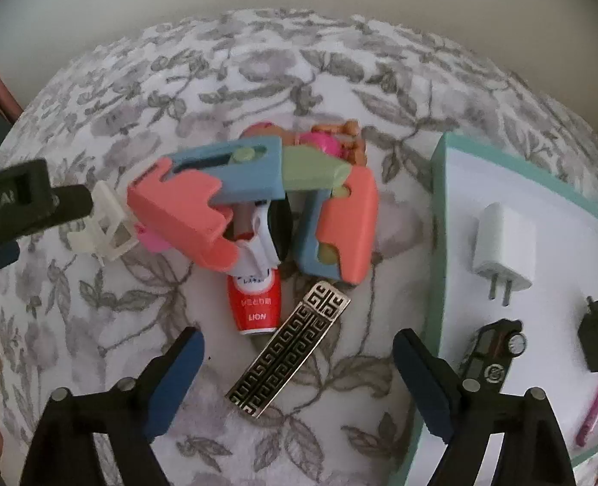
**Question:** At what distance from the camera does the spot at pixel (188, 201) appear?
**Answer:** ~0.096 m

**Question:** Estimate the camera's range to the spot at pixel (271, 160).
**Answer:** ~0.109 m

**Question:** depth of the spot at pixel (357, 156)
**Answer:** ~0.149 m

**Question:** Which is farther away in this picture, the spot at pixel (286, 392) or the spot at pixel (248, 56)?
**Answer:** the spot at pixel (248, 56)

